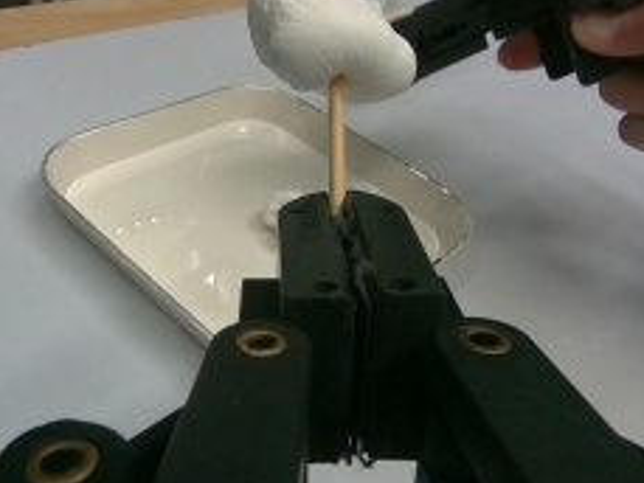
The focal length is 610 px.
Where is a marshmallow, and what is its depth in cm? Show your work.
Position in the image: (322, 32)
Edges: (247, 20), (414, 62)
Span in pixels = sqrt((414 - 247)^2 + (62 - 20)^2) = 172 px
True span ≈ 2.6 cm
Depth = focal length * true span / span in pixels = 610 * 2.6 / 172 = 9.2 cm
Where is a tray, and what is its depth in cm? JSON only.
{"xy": [167, 178], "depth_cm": 29.2}
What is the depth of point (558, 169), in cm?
37.2
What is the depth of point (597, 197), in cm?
35.4
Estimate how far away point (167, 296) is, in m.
0.212
